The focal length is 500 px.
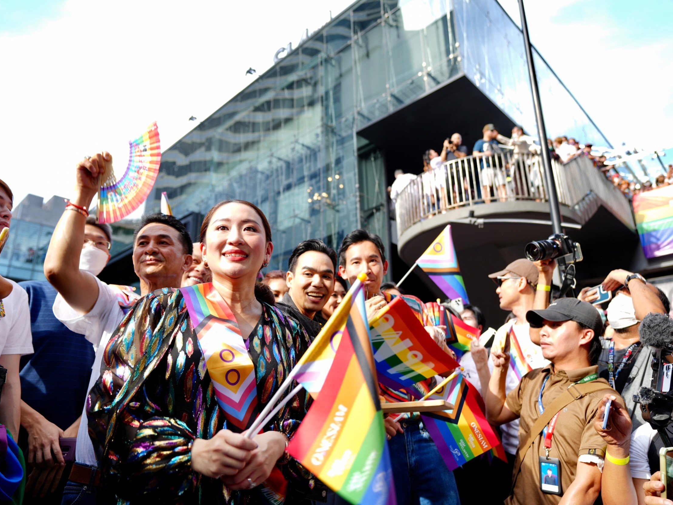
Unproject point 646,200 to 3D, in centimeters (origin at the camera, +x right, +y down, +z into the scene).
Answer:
(752, -127, 1212)

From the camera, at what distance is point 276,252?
48.5 feet

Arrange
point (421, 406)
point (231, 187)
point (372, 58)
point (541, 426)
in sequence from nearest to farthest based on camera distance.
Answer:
1. point (421, 406)
2. point (541, 426)
3. point (372, 58)
4. point (231, 187)

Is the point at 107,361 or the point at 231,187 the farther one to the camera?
the point at 231,187

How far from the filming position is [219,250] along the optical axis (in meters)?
2.00

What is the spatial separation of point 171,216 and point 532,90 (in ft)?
16.3

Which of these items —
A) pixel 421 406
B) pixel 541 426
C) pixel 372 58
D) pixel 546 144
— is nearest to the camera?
pixel 421 406

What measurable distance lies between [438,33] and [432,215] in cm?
504

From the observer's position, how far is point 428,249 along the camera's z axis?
470 centimetres

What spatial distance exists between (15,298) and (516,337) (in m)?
3.23

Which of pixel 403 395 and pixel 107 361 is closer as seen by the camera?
pixel 107 361

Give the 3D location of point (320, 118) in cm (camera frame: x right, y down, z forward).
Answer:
(-47, -403, 1514)

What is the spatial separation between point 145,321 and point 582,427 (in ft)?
7.07

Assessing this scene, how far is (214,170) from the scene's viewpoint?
1803 cm

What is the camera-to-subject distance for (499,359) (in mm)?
3040

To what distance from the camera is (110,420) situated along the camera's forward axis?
5.08 ft

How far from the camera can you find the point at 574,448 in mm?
2502

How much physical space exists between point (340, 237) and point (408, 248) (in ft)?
8.75

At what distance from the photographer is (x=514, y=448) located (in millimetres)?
3117

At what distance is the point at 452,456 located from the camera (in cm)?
257

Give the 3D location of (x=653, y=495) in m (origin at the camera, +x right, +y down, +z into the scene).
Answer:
(1.35, 1.04, 2.14)

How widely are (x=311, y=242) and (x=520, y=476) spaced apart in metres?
1.78

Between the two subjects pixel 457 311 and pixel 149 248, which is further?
pixel 457 311
